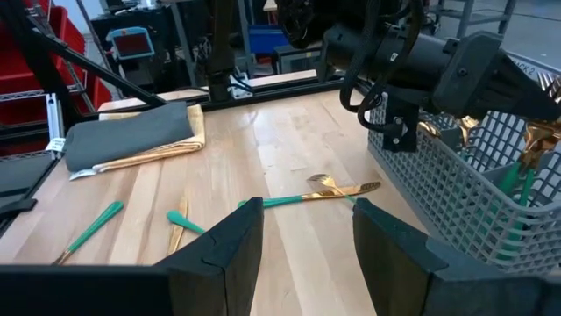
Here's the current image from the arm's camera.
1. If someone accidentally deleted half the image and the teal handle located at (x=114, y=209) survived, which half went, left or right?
right
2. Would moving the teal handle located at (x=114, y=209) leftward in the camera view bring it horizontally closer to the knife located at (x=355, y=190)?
no
